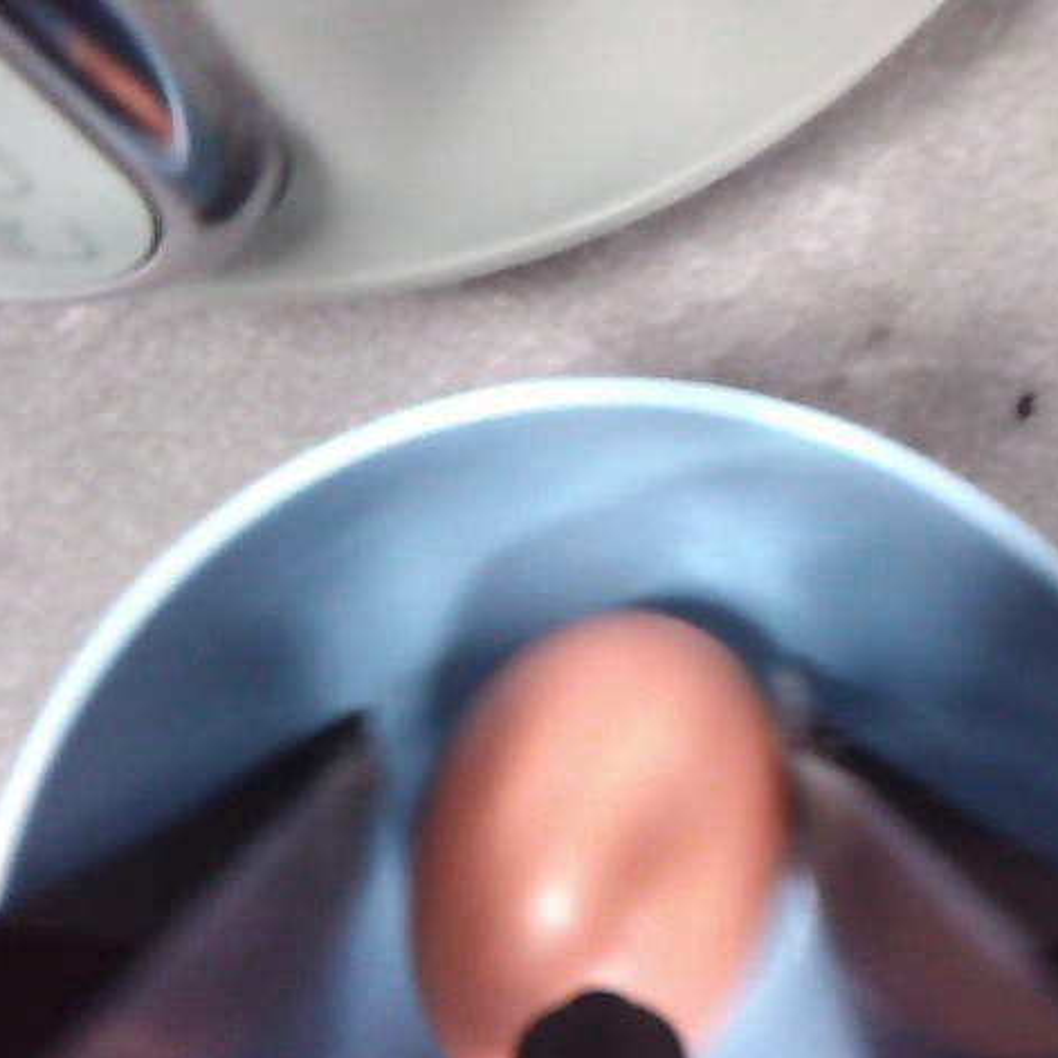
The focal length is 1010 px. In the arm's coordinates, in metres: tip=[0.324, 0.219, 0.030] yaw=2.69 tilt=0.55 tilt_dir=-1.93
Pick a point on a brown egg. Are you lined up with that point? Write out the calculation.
Brown egg: at (603, 834)
Where the gripper would land: (583, 731)
Gap right in the image ≈ 0.003 m
Gap up in the image ≈ -0.011 m
Image right, in the arm's axes = (cos(yaw), sin(yaw)) = (cos(2.69), sin(2.69)) = (-0.900, 0.436)
Image up, in the arm's axes = (-sin(yaw), cos(yaw)) = (-0.436, -0.900)
Move = gap right * image right + gap up * image up = 0.003 * (-0.900, 0.436) + (-0.011) * (-0.436, -0.900) = (0.002, 0.011) m
New position = tip + move = (0.324, 0.219) + (0.002, 0.011) = (0.326, 0.230) m
Distance to move = sqrt(0.002^2 + 0.011^2) = 0.011 m
Lined up (within 0.02 m)? 0.011 < 0.02, so yes
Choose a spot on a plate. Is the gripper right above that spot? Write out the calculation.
Plate: at (589, 481)
Where the gripper would land: (583, 731)
Gap right in the image ≈ 0.002 m
Gap up in the image ≈ 0.029 m
Image right, in the arm's axes = (cos(yaw), sin(yaw)) = (cos(2.69), sin(2.69)) = (-0.900, 0.436)
Image up, in the arm's axes = (-sin(yaw), cos(yaw)) = (-0.436, -0.900)
Move = gap right * image right + gap up * image up = 0.002 * (-0.900, 0.436) + 0.029 * (-0.436, -0.900) = (-0.014, -0.025) m
New position = tip + move = (0.324, 0.219) + (-0.014, -0.025) = (0.310, 0.194) m
Distance to move = sqrt((-0.014)^2 + (-0.025)^2) = 0.029 m
Lined up (within 0.02 m)? 0.029 >= 0.02, so no
